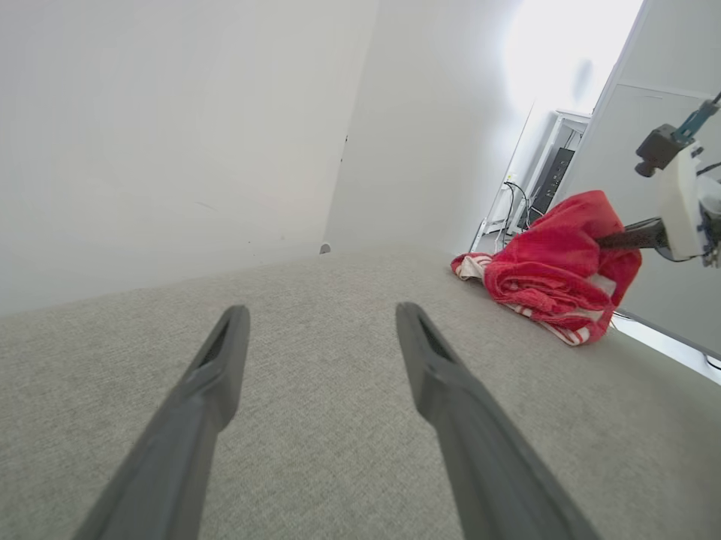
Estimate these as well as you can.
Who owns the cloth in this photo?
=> The photo can't tell me who owns it.
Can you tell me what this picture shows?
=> A gripper's two dark fingers reach over a grey surface with pale walls behind, while another robot arm at the right holds a crumpled red cloth with some white stripes.
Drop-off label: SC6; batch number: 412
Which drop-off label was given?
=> The drop-off label is SC6.
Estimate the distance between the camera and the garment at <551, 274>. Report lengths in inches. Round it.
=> 16
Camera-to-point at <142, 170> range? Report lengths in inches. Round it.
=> 15
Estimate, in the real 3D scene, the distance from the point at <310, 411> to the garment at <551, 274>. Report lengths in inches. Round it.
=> 12
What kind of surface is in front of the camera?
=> A flat, speckled grey surface
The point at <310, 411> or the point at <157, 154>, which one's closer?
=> point at <310, 411>
